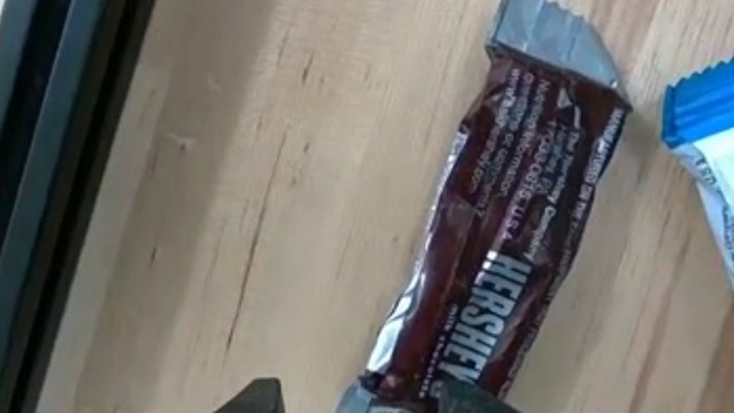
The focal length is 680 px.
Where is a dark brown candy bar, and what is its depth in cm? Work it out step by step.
Position in the image: (542, 124)
Opposite edges: (430, 218), (564, 272)
Size in pixels = sqrt((564 - 430)^2 + (272 - 218)^2) = 144 px
Real size ≈ 2.6 cm
Depth = focal length * real size / size in pixels = 680 * 2.6 / 144 = 12.3 cm
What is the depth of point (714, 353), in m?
0.131
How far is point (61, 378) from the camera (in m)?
0.151
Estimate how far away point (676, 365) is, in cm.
13.3
